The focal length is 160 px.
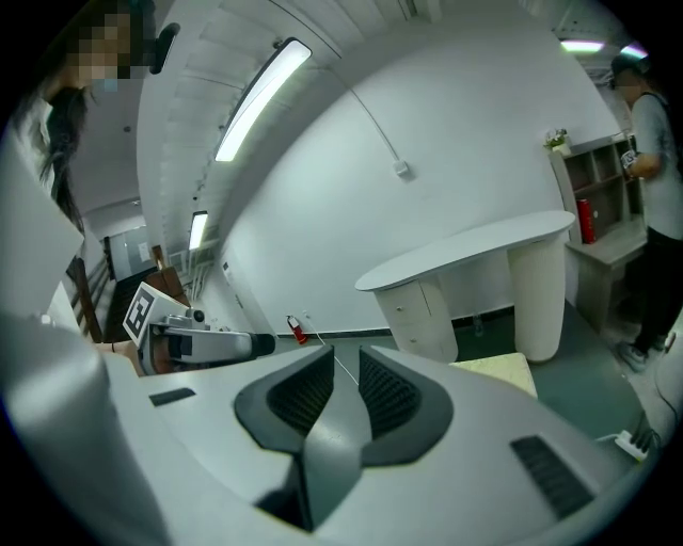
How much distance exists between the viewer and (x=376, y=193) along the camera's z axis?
1.058 meters

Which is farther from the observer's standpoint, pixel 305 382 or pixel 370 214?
pixel 370 214

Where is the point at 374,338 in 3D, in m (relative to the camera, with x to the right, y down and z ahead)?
(0.294, 0.693, 1.510)

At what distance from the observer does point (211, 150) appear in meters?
1.139

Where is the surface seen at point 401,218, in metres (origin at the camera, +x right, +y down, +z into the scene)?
(0.389, -0.343, 1.031)

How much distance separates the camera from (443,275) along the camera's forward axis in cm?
99.6

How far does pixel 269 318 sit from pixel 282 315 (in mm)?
427

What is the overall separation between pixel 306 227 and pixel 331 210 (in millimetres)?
324

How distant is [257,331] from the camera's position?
9.606 ft

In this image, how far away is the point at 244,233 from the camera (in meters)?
2.050

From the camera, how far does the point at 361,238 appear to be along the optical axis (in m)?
1.233

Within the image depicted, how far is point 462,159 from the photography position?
701 millimetres

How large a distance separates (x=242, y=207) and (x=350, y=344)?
2.198 meters

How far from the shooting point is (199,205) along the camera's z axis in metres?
1.736

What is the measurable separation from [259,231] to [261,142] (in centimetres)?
105.4

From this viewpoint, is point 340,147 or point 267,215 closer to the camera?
point 340,147

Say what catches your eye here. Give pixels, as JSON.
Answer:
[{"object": "stool", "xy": [496, 373]}]

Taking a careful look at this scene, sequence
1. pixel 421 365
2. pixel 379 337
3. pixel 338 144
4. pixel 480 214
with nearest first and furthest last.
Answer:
pixel 421 365 → pixel 480 214 → pixel 338 144 → pixel 379 337
